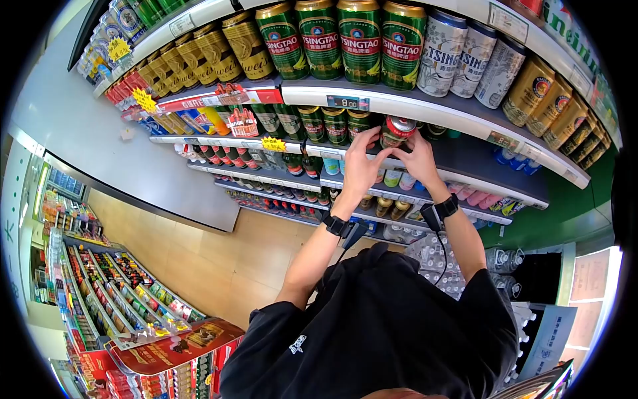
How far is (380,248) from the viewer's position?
25.46 inches

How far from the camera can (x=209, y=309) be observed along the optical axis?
5.344 ft

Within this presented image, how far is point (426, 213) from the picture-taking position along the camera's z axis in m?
0.42

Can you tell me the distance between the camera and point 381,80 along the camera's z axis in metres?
0.31

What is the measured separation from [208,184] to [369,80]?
1.43 meters

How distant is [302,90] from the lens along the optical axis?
0.35m

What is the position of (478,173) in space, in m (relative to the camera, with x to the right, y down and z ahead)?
(0.457, -0.072, 0.440)

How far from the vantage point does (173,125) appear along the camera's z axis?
646 millimetres

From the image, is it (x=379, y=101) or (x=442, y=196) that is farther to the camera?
(x=442, y=196)

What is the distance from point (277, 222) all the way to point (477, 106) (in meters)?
1.68

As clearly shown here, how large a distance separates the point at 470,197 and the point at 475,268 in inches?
16.51

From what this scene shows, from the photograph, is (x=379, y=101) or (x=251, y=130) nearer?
(x=379, y=101)

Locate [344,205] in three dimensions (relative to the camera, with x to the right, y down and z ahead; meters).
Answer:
(0.060, 0.014, 0.424)

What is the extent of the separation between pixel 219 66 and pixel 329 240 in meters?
0.45

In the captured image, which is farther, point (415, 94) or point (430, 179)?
point (430, 179)

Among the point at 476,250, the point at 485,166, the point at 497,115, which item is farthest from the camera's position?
the point at 485,166

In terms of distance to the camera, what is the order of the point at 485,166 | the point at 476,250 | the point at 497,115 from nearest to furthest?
1. the point at 497,115
2. the point at 476,250
3. the point at 485,166

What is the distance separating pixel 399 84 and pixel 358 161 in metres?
0.17

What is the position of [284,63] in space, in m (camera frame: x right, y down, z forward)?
(-0.056, -0.245, 0.311)

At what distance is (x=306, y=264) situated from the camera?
415 millimetres

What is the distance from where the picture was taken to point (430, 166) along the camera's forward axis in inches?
15.76

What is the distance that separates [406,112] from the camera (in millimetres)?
307

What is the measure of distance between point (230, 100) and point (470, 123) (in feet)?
1.65
